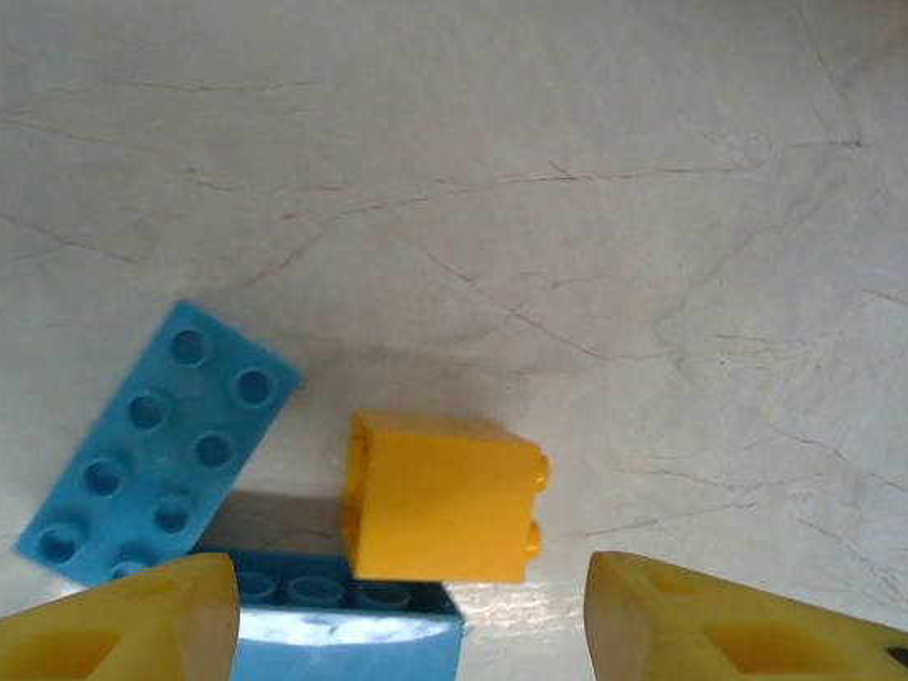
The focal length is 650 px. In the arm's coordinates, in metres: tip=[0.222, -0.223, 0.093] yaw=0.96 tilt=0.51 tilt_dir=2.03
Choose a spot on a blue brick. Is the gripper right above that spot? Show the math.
Blue brick: pixel (349, 639)
Spot straight below the gripper: (353, 507)
Gap right in the picture ~ -0.002 m
Gap up in the picture ~ -0.028 m
Picture right, in the arm's axes = (cos(yaw), sin(yaw)) = (cos(0.96), sin(0.96)) = (0.574, 0.819)
Picture up, in the arm's axes = (-sin(yaw), cos(yaw)) = (-0.819, 0.574)
Move = gap right * picture right + gap up * picture up = -0.002 * (0.574, 0.819) + (-0.028) * (-0.819, 0.574) = (0.022, -0.018) m
Goal = tip + move = (0.222, -0.223) + (0.022, -0.018) = (0.244, -0.241) m
Distance to move = sqrt(0.022**2 + (-0.018)**2) = 0.028 m
Lined up (within 0.02 m)? 0.028 >= 0.02, so no
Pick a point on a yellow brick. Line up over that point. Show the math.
Yellow brick: pixel (443, 499)
Spot straight below the gripper: (353, 507)
Gap right in the picture ~ 0.019 m
Gap up in the picture ~ 0.001 m
Picture right, in the arm's axes = (cos(yaw), sin(yaw)) = (cos(0.96), sin(0.96)) = (0.574, 0.819)
Picture up, in the arm's axes = (-sin(yaw), cos(yaw)) = (-0.819, 0.574)
Move = gap right * picture right + gap up * picture up = 0.019 * (0.574, 0.819) + 0.001 * (-0.819, 0.574) = (0.010, 0.016) m
Goal = tip + move = (0.222, -0.223) + (0.010, 0.016) = (0.232, -0.207) m
Distance to move = sqrt(0.010**2 + 0.016**2) = 0.019 m
Already lined up (within 0.02 m)? 0.019 < 0.02, so yes
